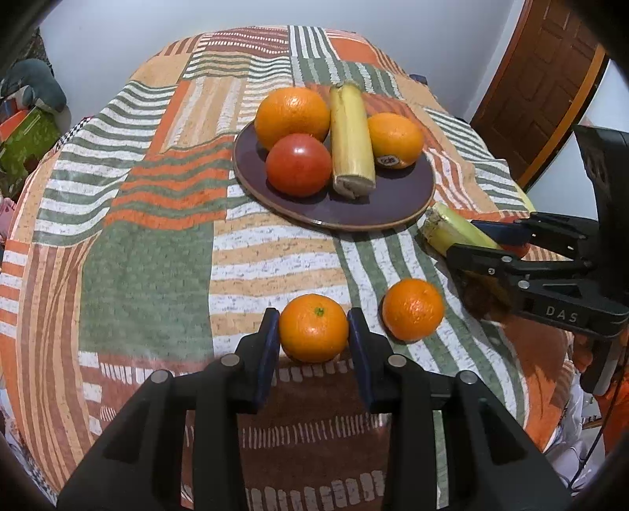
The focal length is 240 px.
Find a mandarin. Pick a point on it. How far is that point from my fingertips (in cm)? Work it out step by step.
Where the fingertips would meet: at (315, 316), depth ≈ 13.1 cm
Mandarin: at (313, 328), depth ≈ 10.2 cm
Ahead = object depth - fingertip depth = 10.2 - 13.1 = -2.9 cm
Right of the fingertips ≈ -0.1 cm
Down from the fingertips ≈ -0.2 cm
Straight-line distance = √(ahead² + right² + down²) = √((-2.9)² + (-0.1)² + (-0.2)²) = 2.9 cm
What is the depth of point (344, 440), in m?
0.093
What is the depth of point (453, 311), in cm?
15.1
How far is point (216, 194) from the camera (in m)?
0.184
